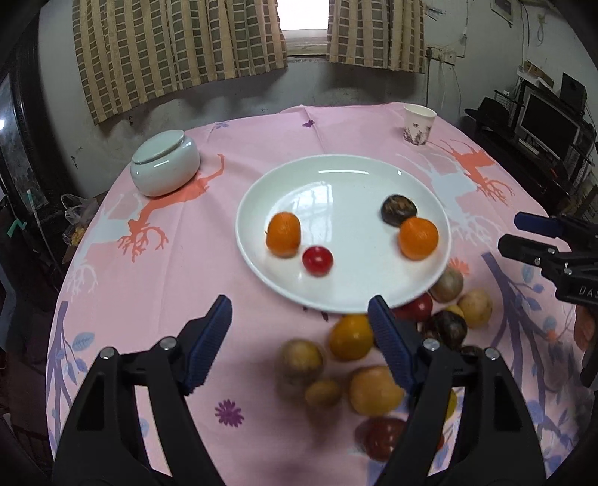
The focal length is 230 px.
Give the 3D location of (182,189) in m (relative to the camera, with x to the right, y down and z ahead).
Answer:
(-0.204, -0.084, 0.360)

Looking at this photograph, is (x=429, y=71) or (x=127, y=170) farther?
(x=429, y=71)

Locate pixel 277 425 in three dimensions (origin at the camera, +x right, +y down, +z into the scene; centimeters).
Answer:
(-1.8, 15.8, 14.4)

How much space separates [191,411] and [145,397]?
5.5 centimetres

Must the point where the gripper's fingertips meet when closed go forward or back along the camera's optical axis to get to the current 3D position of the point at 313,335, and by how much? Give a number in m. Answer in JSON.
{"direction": "forward", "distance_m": 0.068}

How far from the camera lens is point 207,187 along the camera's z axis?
13.57 inches

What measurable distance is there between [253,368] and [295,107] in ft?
1.954

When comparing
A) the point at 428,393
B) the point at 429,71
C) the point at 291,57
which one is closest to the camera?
the point at 428,393

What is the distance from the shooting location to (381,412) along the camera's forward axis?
130 millimetres

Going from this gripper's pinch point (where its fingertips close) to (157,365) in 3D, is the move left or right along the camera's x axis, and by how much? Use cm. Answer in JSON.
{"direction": "left", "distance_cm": 4.7}

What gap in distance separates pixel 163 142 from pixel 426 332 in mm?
449

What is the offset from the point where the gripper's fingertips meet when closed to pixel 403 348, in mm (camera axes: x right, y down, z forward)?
(39, 6, -58)

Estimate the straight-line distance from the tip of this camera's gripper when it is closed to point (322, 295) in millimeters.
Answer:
87

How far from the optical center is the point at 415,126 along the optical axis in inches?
14.76

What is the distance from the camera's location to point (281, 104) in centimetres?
91.2

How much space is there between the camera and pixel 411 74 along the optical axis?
825 millimetres

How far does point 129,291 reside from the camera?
224 millimetres

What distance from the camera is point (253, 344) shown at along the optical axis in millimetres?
194

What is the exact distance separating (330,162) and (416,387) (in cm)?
32.9

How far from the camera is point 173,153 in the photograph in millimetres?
323

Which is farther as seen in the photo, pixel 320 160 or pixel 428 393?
pixel 320 160

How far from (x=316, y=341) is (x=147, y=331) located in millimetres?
180

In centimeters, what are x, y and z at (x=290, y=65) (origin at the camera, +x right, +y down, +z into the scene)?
(-3.8, -72.9, 77.7)

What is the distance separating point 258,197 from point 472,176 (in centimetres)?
38.9

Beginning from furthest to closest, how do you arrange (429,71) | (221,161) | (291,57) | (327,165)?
(429,71) > (291,57) > (221,161) > (327,165)

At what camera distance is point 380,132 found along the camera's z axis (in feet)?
1.470

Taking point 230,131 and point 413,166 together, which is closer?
point 413,166
